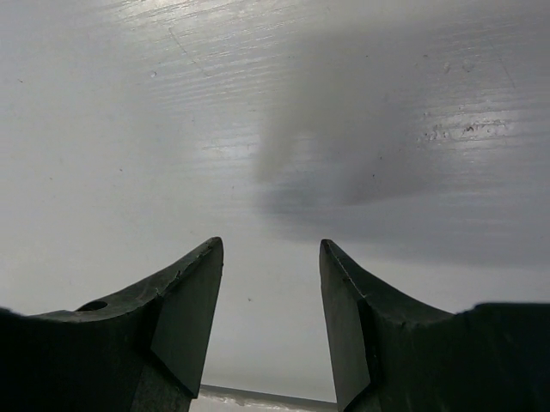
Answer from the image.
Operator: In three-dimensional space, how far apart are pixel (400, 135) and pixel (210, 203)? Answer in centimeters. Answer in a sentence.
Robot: The vector from pixel (400, 135) to pixel (210, 203) has a length of 10.2 cm.
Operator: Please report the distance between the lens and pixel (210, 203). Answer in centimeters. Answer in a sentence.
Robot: From the look of it, pixel (210, 203) is 18.1 cm from the camera.
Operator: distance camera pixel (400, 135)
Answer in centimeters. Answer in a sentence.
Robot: The z-distance from the camera to pixel (400, 135) is 13.6 cm.
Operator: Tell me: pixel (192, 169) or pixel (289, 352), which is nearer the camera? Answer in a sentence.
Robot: Between pixel (192, 169) and pixel (289, 352), the lens is nearest to pixel (192, 169).
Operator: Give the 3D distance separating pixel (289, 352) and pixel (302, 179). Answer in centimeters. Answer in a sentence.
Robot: The distance of pixel (289, 352) from pixel (302, 179) is about 15.8 cm.
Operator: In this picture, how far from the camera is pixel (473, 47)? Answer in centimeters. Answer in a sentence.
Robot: The distance between the lens and pixel (473, 47) is 11.2 cm.
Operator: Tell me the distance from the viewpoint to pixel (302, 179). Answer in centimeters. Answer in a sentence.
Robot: The distance between the lens and pixel (302, 179) is 15.9 cm.
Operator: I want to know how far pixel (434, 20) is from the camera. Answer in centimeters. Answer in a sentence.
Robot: In this image, the depth of pixel (434, 20) is roughly 11.0 cm.
